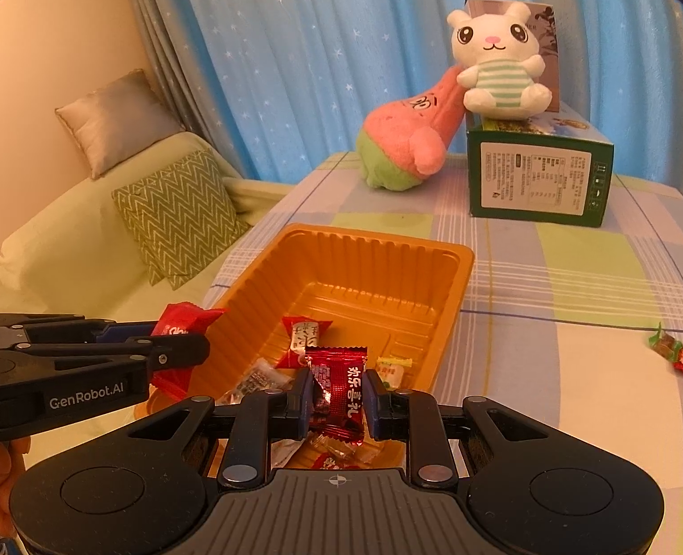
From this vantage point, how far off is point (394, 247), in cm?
approximately 33.2 centimetres
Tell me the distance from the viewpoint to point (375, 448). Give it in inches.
approximately 9.3 inches
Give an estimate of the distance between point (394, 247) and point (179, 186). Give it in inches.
approximately 38.5 inches
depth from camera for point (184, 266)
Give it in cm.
approximately 107.7 centimetres
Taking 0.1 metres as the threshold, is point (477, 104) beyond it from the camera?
yes
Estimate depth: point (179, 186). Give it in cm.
approximately 103.5 centimetres
